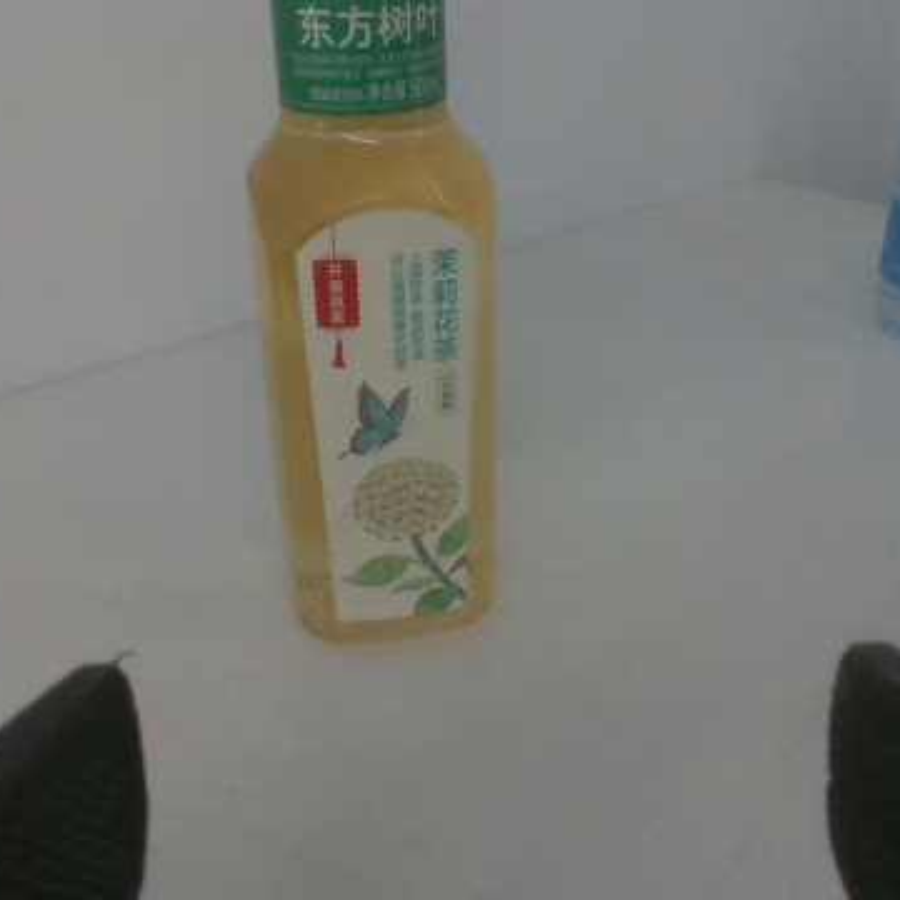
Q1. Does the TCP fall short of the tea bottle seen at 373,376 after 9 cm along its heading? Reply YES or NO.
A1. YES

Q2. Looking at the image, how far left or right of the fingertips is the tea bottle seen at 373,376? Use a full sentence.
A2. The lateral offset of the tea bottle seen at 373,376 from the gripper fingertips is 2.1 cm left.

